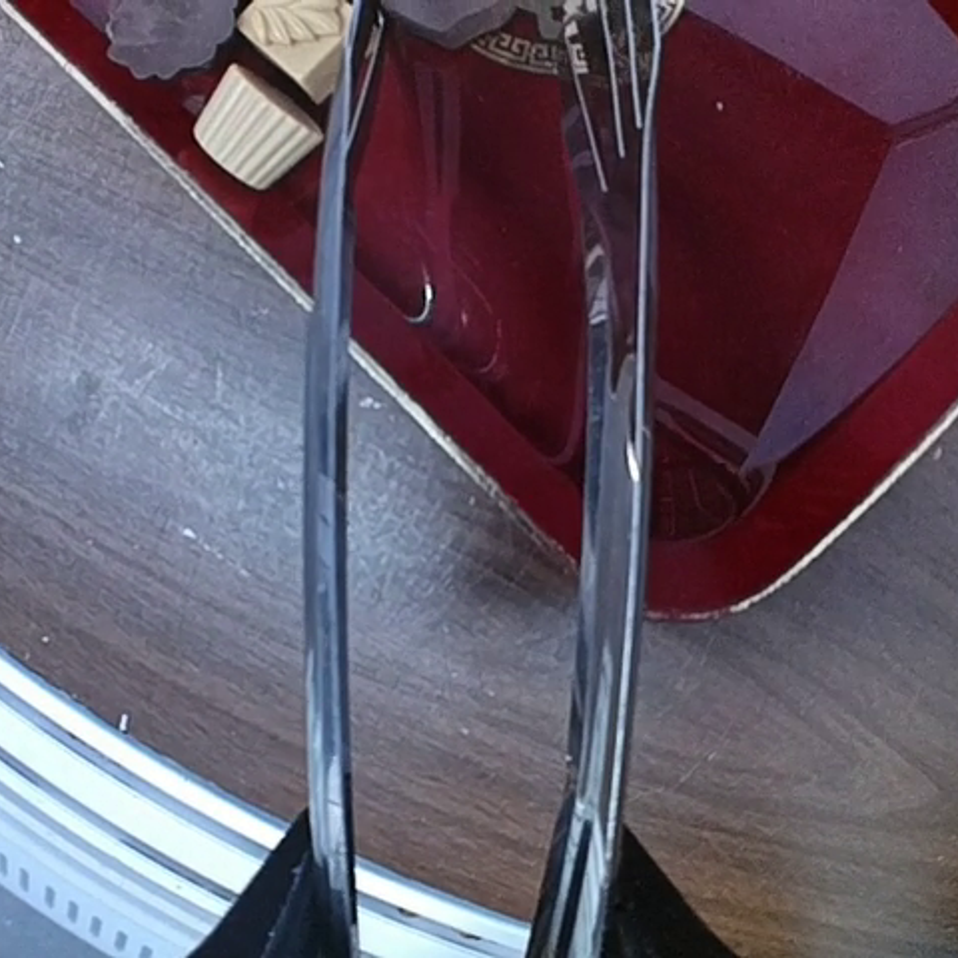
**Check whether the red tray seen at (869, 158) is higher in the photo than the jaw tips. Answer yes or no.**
yes

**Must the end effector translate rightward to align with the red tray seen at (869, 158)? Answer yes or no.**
yes

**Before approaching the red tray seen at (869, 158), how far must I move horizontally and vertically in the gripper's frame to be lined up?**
3 inches right, 4 inches up

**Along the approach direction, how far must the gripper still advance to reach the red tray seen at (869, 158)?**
approximately 3 inches

